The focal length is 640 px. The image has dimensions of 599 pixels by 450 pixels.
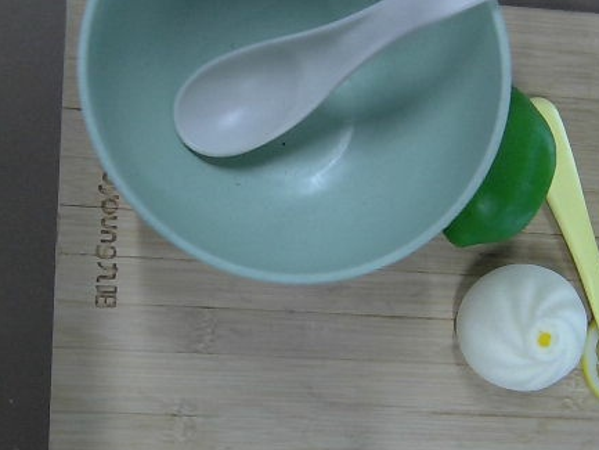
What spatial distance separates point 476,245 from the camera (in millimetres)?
314

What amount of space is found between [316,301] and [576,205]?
13.4 centimetres

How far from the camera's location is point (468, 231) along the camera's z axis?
0.906 ft

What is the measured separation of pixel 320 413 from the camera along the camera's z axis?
1.014 ft

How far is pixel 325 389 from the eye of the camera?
0.31m

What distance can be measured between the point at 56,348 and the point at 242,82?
0.513ft

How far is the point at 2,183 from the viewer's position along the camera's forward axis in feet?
1.01

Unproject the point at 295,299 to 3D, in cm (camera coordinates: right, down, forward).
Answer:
(-0.2, 3.6, 30.6)

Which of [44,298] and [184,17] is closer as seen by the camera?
[184,17]

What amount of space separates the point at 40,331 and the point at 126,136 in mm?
146

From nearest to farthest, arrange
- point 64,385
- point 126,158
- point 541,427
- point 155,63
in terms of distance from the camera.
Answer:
point 126,158
point 155,63
point 64,385
point 541,427

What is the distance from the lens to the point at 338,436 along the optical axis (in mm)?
310

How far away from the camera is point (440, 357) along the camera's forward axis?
0.31 m

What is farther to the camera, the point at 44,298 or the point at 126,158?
the point at 44,298

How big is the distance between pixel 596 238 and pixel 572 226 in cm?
1.9

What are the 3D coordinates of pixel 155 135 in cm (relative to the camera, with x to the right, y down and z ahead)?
(-5.2, -3.2, 22.9)

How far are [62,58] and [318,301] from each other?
0.17 metres

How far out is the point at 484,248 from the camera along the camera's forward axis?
12.38 inches

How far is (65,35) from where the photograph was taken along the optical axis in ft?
1.01

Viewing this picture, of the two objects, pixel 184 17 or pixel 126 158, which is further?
pixel 184 17

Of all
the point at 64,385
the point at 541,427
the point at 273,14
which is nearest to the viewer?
the point at 273,14

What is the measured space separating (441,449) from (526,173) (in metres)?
0.14

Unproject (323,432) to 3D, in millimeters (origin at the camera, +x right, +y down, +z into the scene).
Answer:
(11, 101, 310)
